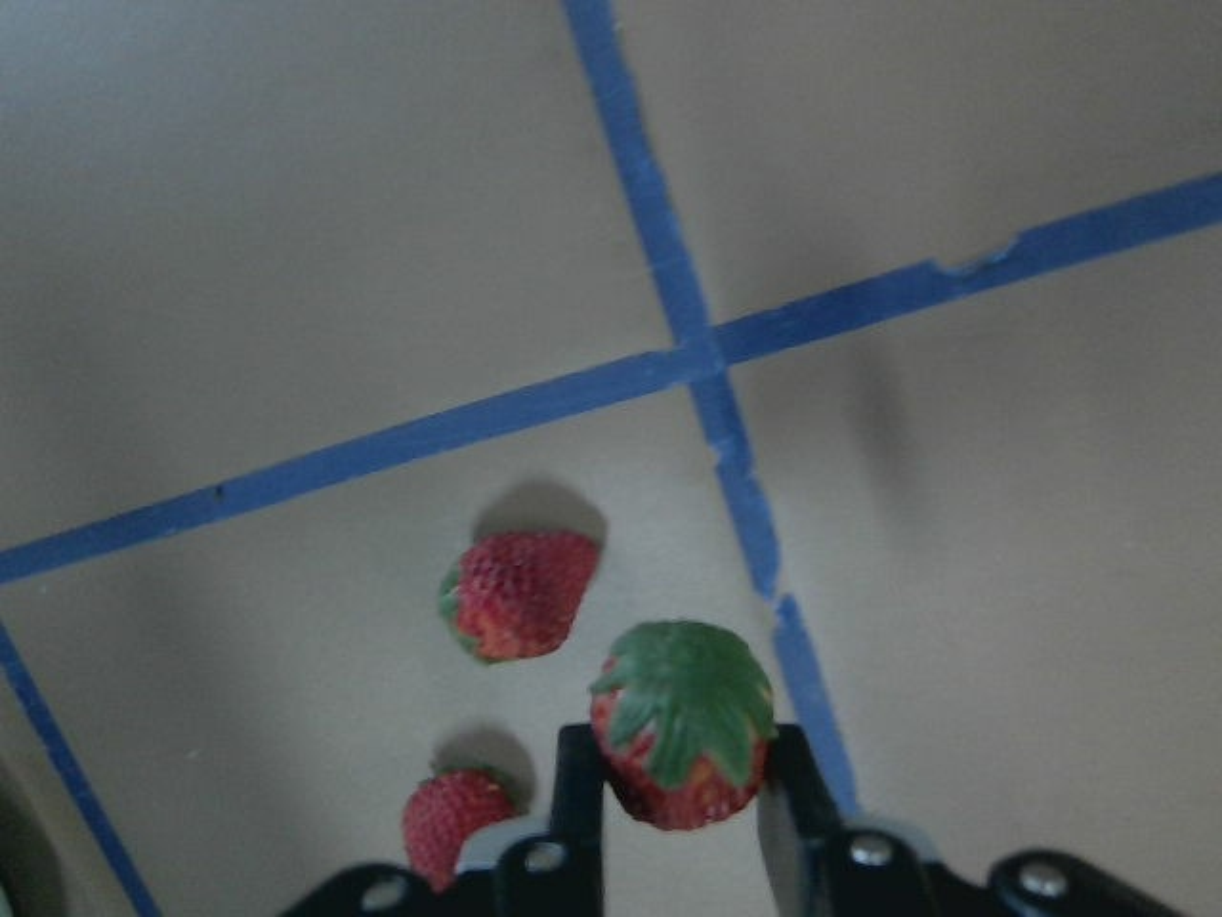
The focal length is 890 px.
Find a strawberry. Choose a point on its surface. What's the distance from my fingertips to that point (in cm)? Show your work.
Where the fingertips would meet: at (681, 781), depth ≈ 16.0 cm
Strawberry: at (680, 711), depth ≈ 13.5 cm
Forward = object depth − fingertip depth = 13.5 − 16.0 = -2.5 cm
Right of the fingertips ≈ -0.2 cm
Down from the fingertips ≈ -2.0 cm
Straight-line distance = √(forward² + right² + down²) = √((-2.5)² + (-0.2)² + (-2.0)²) = 3.2 cm
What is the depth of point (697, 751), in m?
0.133
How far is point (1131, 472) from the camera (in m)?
0.192
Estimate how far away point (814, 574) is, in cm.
21.3
